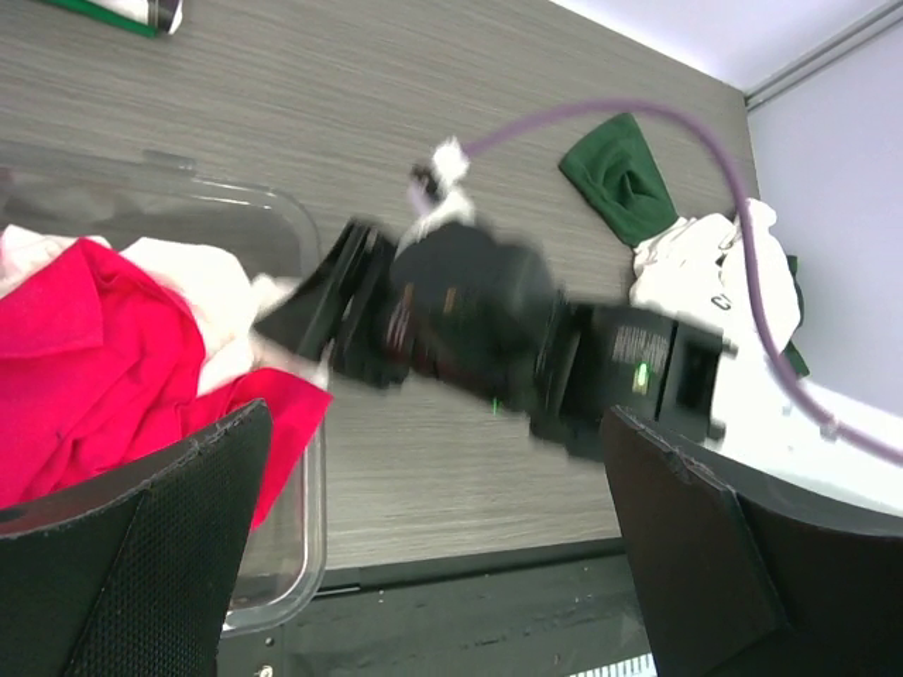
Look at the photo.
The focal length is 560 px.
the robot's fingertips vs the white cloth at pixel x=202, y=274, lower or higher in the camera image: Lower.
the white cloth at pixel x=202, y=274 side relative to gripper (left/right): Left.
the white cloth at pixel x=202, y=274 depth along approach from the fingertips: 218 mm.
